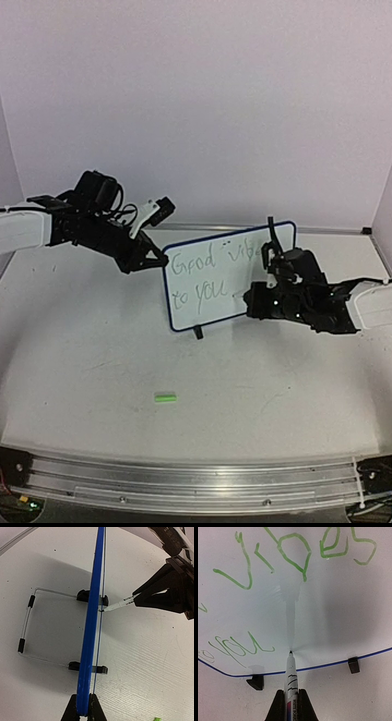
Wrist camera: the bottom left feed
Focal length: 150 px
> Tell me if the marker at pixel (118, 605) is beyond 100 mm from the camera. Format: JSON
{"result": true}
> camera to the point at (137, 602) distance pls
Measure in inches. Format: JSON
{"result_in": 9.1}
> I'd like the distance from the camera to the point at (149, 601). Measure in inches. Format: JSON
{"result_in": 8.9}
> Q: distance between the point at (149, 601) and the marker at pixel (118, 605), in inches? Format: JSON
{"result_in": 2.0}
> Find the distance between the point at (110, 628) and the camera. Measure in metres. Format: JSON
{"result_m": 0.334}
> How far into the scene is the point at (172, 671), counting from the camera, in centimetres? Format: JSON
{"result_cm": 32.2}
